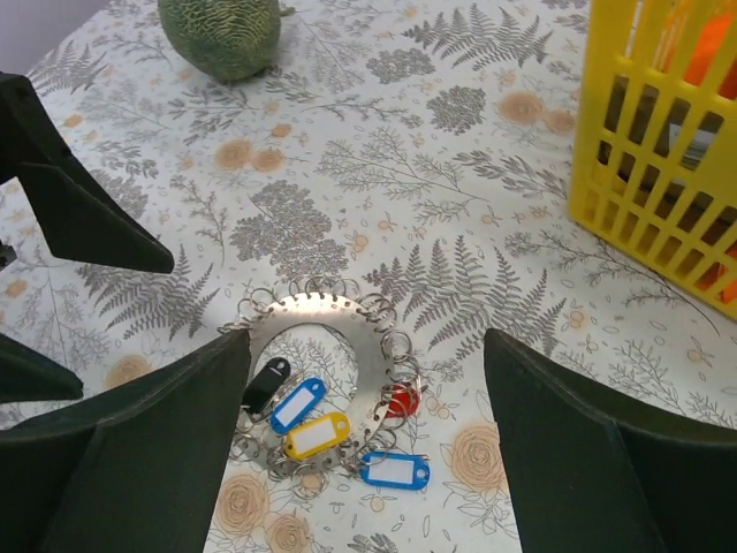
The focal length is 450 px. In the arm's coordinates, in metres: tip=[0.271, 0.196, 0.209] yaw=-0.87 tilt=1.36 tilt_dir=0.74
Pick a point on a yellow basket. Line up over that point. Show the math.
Yellow basket: at (653, 181)
Spot straight below the gripper: (416, 434)
Gap right in the picture ≈ 0.154 m
Gap up in the picture ≈ 0.122 m
Picture right, in the arm's axes = (cos(yaw), sin(yaw)) = (cos(-0.87), sin(-0.87)) = (0.645, -0.764)
Picture up, in the arm's axes = (-sin(yaw), cos(yaw)) = (0.764, 0.645)
Move = gap right × picture right + gap up × picture up = 0.154 × (0.645, -0.764) + 0.122 × (0.764, 0.645) = (0.193, -0.039) m
New position = tip + move = (0.271, 0.196) + (0.193, -0.039) = (0.464, 0.157) m
Length of the move = √(0.193² + (-0.039)²) = 0.197 m
Lined up already (within 0.02 m)? 0.197 ≥ 0.02, so no
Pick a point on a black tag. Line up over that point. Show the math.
Black tag: at (270, 379)
Spot straight below the gripper: (416, 434)
Gap right in the picture ≈ -0.111 m
Gap up in the picture ≈ 0.042 m
Picture right, in the arm's axes = (cos(yaw), sin(yaw)) = (cos(-0.87), sin(-0.87)) = (0.645, -0.764)
Picture up, in the arm's axes = (-sin(yaw), cos(yaw)) = (0.764, 0.645)
Move = gap right × picture right + gap up × picture up = -0.111 × (0.645, -0.764) + 0.042 × (0.764, 0.645) = (-0.040, 0.112) m
New position = tip + move = (0.271, 0.196) + (-0.040, 0.112) = (0.231, 0.308) m
Length of the move = √((-0.040)² + 0.112²) = 0.119 m
Lined up already (within 0.02 m)? 0.119 ≥ 0.02, so no
